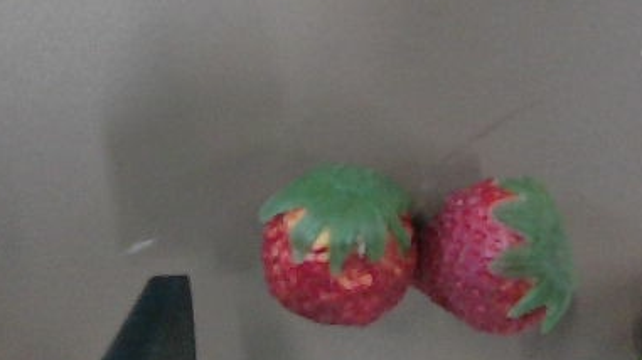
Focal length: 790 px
Relative to my fingers, the small red strawberry at (497,268) is on my right.
The camera depth at the small red strawberry at (497,268) is 15.1 cm.
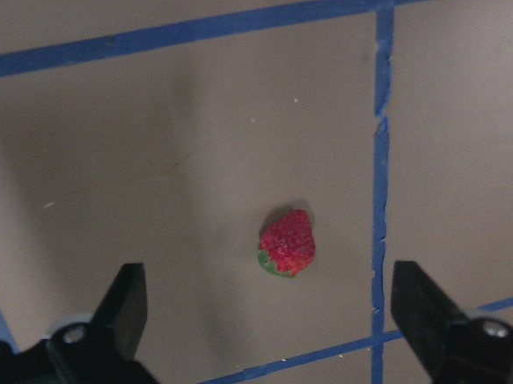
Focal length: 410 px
Relative to my fingers, the small red strawberry at (287,245) is on my right.
The camera depth at the small red strawberry at (287,245) is 22.7 cm.
